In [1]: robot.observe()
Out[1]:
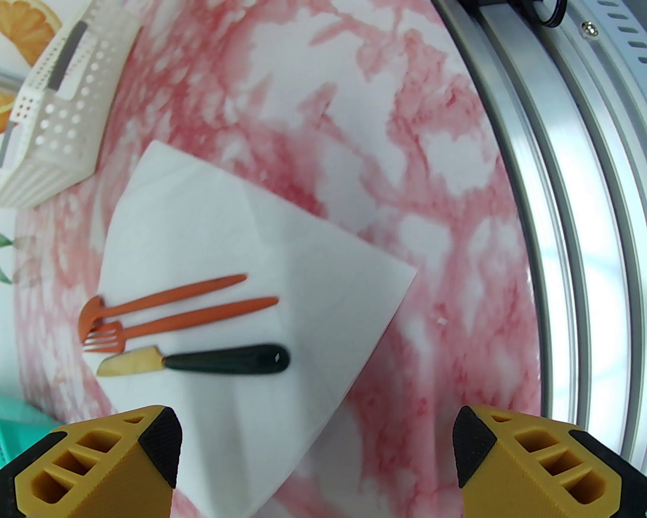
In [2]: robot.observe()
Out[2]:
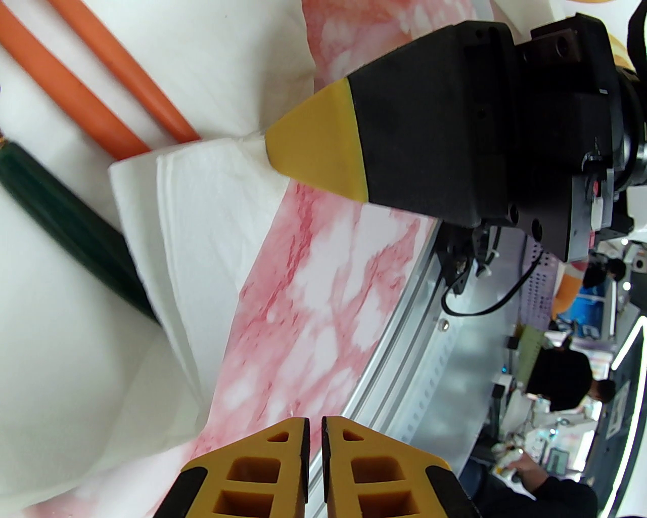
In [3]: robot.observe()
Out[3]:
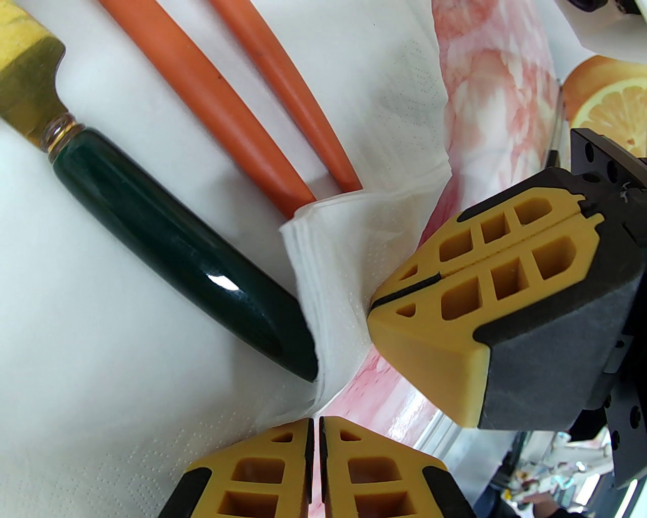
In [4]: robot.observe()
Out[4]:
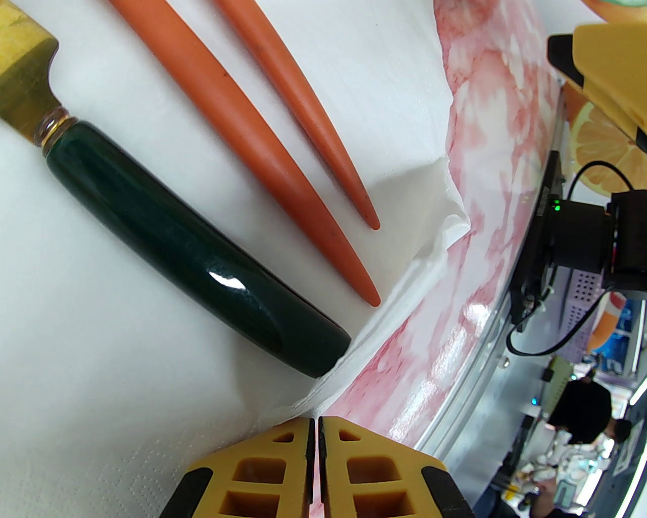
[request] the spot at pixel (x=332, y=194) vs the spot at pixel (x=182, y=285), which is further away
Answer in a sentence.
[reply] It would be the spot at pixel (x=332, y=194).
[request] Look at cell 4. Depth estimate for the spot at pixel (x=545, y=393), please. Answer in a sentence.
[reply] The depth is 589 mm.
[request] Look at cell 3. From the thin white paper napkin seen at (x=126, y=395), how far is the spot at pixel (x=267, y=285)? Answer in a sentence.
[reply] I'd say 37 mm.
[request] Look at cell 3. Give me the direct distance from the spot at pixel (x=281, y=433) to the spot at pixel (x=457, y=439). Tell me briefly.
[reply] 199 mm
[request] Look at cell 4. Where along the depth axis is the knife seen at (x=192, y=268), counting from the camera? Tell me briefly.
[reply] 54 mm or so.
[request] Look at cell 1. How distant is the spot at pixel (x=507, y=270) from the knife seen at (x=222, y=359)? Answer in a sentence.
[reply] My estimate is 131 mm.
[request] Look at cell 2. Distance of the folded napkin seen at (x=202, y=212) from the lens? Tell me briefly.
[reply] Estimated at 86 mm.
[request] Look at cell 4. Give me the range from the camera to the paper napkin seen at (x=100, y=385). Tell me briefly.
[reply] About 51 mm.
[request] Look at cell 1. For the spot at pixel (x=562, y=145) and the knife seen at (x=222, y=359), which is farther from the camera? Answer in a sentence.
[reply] It's the knife seen at (x=222, y=359).
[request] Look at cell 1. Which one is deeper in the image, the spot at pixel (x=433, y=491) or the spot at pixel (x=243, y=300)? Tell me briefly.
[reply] The spot at pixel (x=243, y=300).
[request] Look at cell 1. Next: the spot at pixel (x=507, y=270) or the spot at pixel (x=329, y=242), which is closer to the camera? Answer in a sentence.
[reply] I'd say the spot at pixel (x=507, y=270).
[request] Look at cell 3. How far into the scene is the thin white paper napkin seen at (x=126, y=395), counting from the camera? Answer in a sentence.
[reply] The depth is 56 mm.
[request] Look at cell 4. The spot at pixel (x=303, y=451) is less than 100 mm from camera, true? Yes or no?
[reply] yes
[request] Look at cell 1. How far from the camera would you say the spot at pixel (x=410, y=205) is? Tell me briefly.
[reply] Depth: 132 mm.
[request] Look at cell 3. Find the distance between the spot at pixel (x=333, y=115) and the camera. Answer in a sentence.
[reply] It's 78 mm away.
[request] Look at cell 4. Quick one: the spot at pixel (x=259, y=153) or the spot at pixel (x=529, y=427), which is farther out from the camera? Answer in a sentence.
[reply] The spot at pixel (x=529, y=427) lies farther out.
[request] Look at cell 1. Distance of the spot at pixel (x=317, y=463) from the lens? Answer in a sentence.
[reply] It's about 139 mm away.
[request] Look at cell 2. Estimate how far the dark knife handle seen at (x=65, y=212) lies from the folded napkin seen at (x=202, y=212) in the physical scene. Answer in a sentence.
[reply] I get 37 mm.
